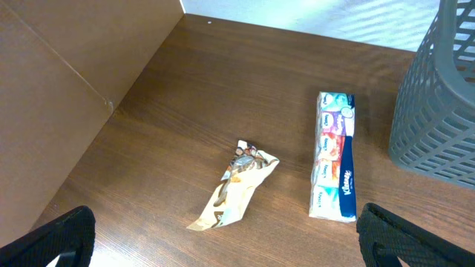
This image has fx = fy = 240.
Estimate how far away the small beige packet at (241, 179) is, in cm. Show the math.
Physical span ≈ 17.6 cm
Opposite edges: (213, 227), (259, 150)
Span in the image = √((259 - 213)² + (227 - 150)²) = 90 px
Depth = focal length × physical span / span in the image = 240 × 17.6 / 90 = 46.9 cm
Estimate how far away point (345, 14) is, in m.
0.612
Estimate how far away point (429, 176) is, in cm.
46.7
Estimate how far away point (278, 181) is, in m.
0.515
